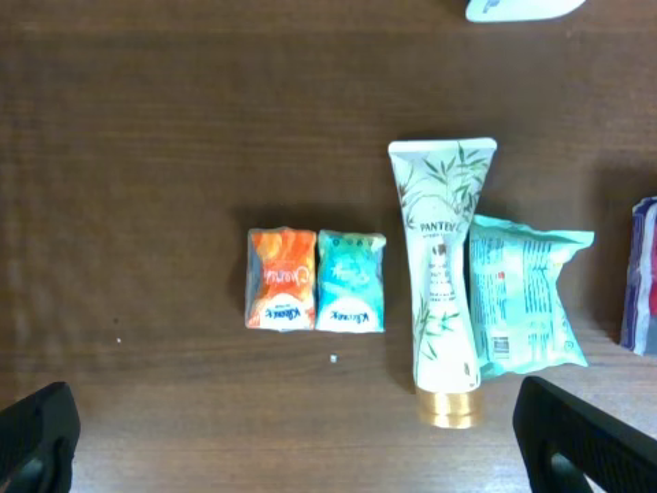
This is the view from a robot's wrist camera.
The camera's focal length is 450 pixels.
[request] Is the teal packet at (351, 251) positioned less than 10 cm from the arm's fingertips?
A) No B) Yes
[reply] A
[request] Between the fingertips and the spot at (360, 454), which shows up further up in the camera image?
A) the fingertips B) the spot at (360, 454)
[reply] A
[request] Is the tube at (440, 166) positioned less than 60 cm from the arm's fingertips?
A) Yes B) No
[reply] A
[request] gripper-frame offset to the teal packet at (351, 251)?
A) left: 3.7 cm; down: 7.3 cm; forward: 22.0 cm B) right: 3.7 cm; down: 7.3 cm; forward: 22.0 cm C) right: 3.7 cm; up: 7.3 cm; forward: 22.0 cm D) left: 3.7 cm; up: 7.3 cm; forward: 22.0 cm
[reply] B
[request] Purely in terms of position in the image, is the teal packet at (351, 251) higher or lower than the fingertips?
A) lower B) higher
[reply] B
